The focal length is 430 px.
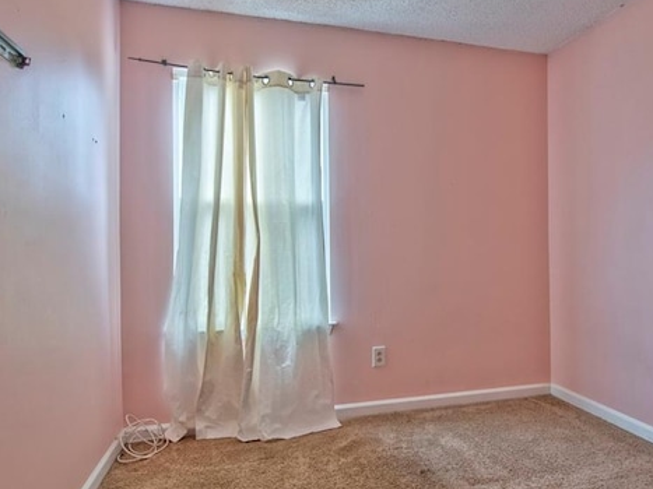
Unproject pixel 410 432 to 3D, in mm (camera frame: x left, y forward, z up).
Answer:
(-468, 2348, -1048)

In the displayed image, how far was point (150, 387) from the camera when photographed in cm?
233

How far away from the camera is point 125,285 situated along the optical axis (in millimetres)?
2322

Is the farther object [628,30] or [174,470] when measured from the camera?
[628,30]

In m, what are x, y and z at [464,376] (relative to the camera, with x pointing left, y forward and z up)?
(-0.92, 2.79, -0.87)

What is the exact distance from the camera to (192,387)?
2284 mm

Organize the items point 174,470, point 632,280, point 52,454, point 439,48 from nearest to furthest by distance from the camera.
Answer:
point 52,454 → point 174,470 → point 632,280 → point 439,48

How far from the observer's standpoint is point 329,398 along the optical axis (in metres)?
2.42

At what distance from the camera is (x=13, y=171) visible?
125 centimetres

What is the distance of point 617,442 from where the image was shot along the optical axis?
7.13 ft

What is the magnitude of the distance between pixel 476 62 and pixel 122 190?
2316mm

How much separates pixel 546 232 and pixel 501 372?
3.31 ft

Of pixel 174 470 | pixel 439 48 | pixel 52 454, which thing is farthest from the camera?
pixel 439 48

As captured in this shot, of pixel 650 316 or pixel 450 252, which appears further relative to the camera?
pixel 450 252

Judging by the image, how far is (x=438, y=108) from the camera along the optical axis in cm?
277

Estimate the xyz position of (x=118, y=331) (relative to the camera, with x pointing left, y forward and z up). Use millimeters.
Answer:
(1079, 2241, -456)

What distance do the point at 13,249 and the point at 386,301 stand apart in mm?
1939

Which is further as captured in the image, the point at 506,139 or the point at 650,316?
the point at 506,139

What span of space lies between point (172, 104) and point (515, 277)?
2396mm

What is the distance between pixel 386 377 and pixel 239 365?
0.93 meters

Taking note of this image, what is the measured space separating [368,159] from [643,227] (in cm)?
154

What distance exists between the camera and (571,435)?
227 centimetres

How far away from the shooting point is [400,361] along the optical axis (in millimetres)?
2687
